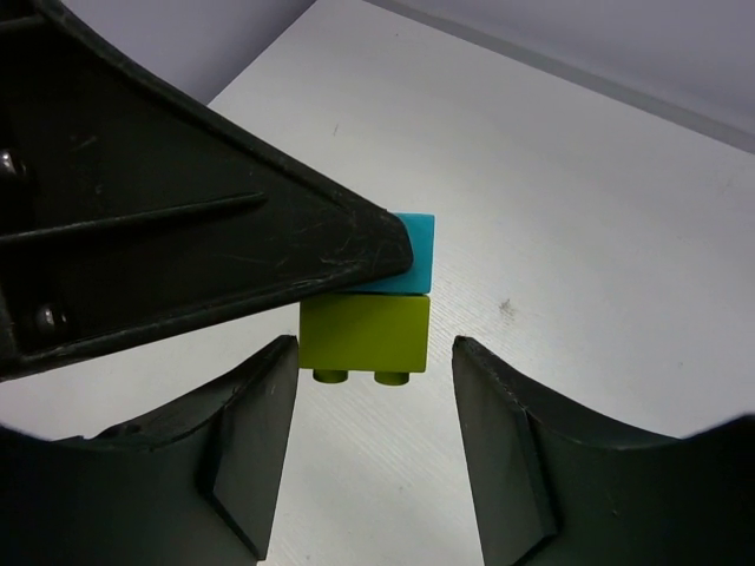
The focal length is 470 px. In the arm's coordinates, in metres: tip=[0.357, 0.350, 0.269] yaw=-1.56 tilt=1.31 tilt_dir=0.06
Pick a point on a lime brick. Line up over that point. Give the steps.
Lime brick: at (362, 334)
Where the gripper would land: (373, 346)
Offset right in the picture ≈ 0.006 m (measured parallel to the ground, though from here the point appears left of the landing spot)
Offset up in the picture ≈ -0.009 m (measured parallel to the ground, though from here the point appears above the landing spot)
Picture right, in the arm's axes = (cos(yaw), sin(yaw)) = (cos(-1.56), sin(-1.56)) = (0.011, -1.000)
Picture up, in the arm's axes = (-sin(yaw), cos(yaw)) = (1.000, 0.011)
Move = offset right × picture right + offset up × picture up = 0.006 × (0.011, -1.000) + (-0.009) × (1.000, 0.011) = (-0.009, -0.006) m
Target = tip + move = (0.357, 0.350) + (-0.009, -0.006) = (0.348, 0.344) m
Distance to move = √((-0.009)² + (-0.006)²) = 0.011 m
Already lined up (within 0.02 m)? 0.011 < 0.02, so yes
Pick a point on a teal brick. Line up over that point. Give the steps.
Teal brick: at (421, 255)
Where the gripper would land: (373, 346)
Offset right in the picture ≈ 0.021 m
Offset up in the picture ≈ 0.007 m
Picture right, in the arm's axes = (cos(yaw), sin(yaw)) = (cos(-1.56), sin(-1.56)) = (0.011, -1.000)
Picture up, in the arm's axes = (-sin(yaw), cos(yaw)) = (1.000, 0.011)
Move = offset right × picture right + offset up × picture up = 0.021 × (0.011, -1.000) + 0.007 × (1.000, 0.011) = (0.007, -0.021) m
Target = tip + move = (0.357, 0.350) + (0.007, -0.021) = (0.364, 0.329) m
Distance to move = √(0.007² + (-0.021)²) = 0.022 m
Already lined up (within 0.02 m)? 0.022 ≥ 0.02, so no
